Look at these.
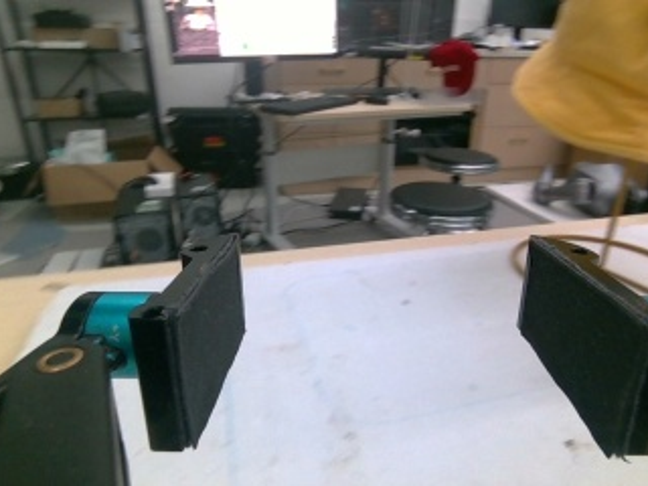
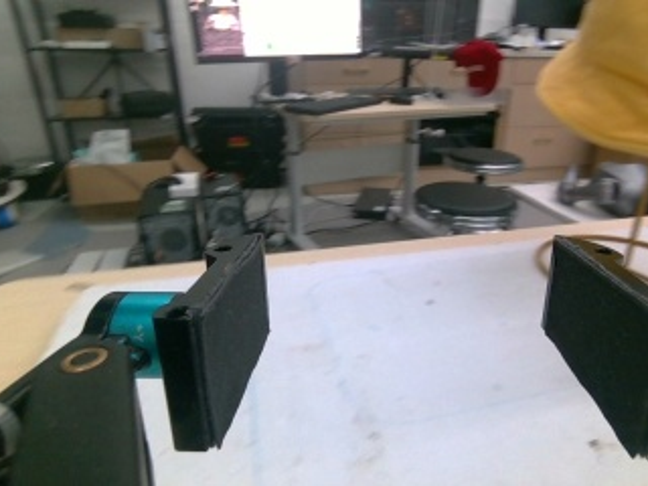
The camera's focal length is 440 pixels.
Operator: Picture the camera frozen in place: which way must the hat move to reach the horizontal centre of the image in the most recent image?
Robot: left
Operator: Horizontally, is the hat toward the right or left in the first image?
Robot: right
